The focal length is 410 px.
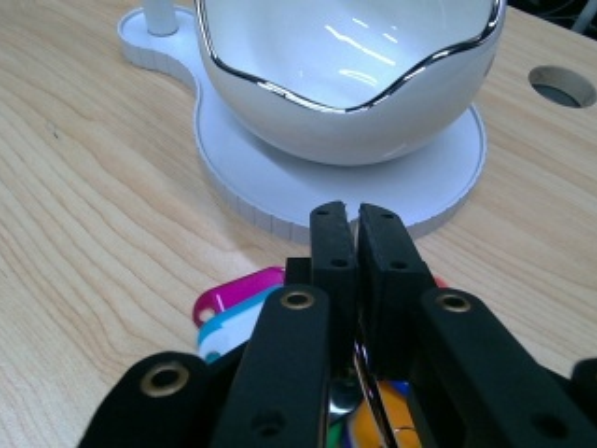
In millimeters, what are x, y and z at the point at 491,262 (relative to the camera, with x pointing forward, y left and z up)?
(198, -97, -19)

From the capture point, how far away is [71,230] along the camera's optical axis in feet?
0.66

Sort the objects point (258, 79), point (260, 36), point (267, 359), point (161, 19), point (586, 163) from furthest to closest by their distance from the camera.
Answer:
point (161, 19)
point (586, 163)
point (260, 36)
point (258, 79)
point (267, 359)

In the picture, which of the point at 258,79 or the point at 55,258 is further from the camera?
the point at 55,258

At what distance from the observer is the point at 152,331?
17.4 cm

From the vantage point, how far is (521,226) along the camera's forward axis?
0.21 metres

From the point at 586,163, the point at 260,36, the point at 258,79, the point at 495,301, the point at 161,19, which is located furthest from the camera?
the point at 161,19

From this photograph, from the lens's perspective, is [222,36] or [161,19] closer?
[222,36]

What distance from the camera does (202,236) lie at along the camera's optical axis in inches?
7.94

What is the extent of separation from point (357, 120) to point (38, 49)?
0.827 feet

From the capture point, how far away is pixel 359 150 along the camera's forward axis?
17.0 centimetres

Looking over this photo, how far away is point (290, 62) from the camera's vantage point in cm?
22.8

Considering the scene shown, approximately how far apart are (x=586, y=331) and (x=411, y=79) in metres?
0.14

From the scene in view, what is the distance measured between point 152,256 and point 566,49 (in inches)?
13.60

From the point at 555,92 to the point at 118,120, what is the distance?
0.32 meters

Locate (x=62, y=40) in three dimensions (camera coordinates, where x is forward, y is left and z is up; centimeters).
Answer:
(29.2, 16.6, 13.0)

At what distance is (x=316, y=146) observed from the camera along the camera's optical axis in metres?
0.17

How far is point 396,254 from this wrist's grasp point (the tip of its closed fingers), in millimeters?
30

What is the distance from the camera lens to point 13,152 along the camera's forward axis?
23.0cm

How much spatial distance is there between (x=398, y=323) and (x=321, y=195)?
5.05 inches

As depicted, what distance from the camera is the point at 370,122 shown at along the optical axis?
15.4 cm

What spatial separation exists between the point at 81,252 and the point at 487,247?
0.20 metres

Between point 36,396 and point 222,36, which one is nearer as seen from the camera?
point 36,396

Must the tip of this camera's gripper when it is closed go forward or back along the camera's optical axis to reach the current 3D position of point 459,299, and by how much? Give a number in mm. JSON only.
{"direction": "back", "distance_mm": 41}

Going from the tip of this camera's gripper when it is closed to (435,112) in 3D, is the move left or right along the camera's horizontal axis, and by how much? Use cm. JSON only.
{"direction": "right", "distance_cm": 4.0}

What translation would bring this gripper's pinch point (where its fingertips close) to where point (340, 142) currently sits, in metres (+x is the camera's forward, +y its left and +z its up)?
(0.054, -0.003, 0.040)

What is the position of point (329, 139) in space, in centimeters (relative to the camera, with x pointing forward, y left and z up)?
(16.5, -1.3, 3.5)
